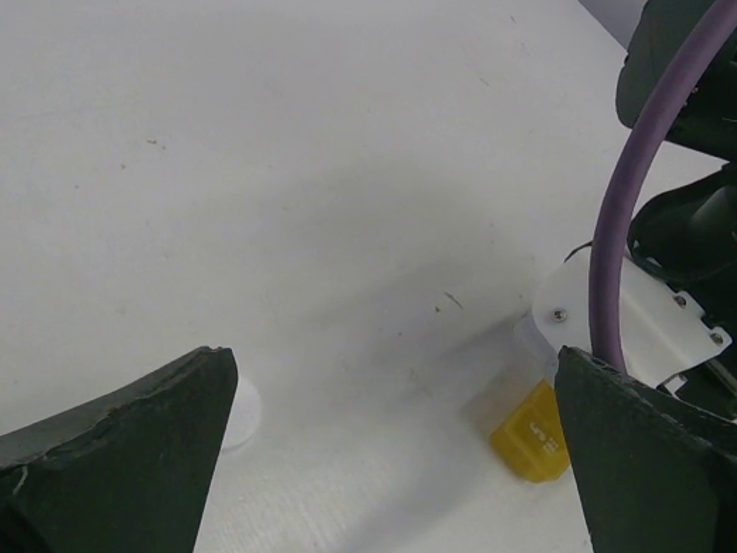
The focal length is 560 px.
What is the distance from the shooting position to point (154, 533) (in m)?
0.105

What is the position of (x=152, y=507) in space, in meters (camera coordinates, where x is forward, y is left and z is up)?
(0.104, 0.040, -0.043)

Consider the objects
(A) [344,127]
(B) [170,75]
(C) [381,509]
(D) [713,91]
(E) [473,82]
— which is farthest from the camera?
(E) [473,82]

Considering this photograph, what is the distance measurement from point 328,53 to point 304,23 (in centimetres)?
3.7

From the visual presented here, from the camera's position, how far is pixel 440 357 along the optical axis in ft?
1.113

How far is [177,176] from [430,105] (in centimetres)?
23.2

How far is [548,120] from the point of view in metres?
0.533

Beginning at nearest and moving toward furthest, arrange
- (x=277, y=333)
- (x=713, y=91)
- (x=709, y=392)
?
(x=713, y=91)
(x=709, y=392)
(x=277, y=333)

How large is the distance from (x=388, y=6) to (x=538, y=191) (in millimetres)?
239

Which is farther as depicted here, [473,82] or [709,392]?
[473,82]

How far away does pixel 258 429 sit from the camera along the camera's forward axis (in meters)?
0.277

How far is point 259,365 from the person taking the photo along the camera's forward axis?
296 millimetres

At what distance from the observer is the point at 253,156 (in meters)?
0.375

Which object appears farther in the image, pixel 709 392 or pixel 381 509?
pixel 381 509

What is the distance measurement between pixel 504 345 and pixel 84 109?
30.3cm

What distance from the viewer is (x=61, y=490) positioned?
3.03 inches

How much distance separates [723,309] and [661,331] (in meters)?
0.050

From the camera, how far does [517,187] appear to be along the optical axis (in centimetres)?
45.9

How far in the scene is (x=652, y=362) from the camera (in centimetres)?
19.1

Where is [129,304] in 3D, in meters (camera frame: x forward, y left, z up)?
(0.289, 0.123, -0.015)

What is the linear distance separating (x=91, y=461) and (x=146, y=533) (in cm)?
2.6

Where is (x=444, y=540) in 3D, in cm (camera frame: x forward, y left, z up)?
(27.8, -3.9, -13.5)
